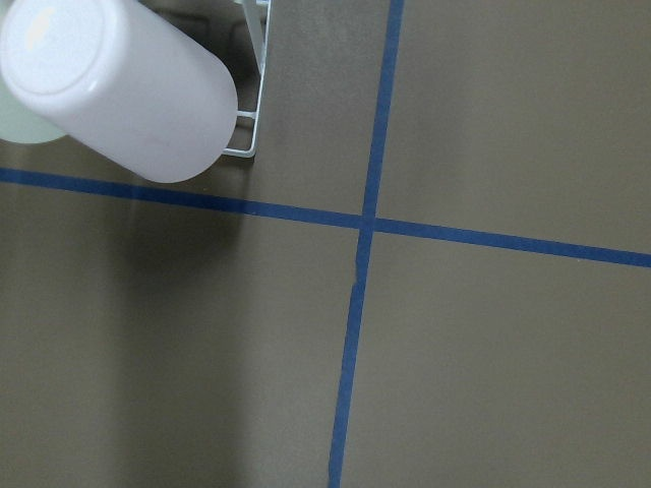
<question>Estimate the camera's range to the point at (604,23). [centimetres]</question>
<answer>Its depth is about 35.0 centimetres.</answer>
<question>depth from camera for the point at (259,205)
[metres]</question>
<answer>The depth is 0.336 metres.</answer>
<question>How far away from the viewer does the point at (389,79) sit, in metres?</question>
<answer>0.341 metres.</answer>
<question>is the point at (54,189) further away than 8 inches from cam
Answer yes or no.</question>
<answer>Yes</answer>
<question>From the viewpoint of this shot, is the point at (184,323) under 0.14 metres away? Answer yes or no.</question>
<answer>No</answer>
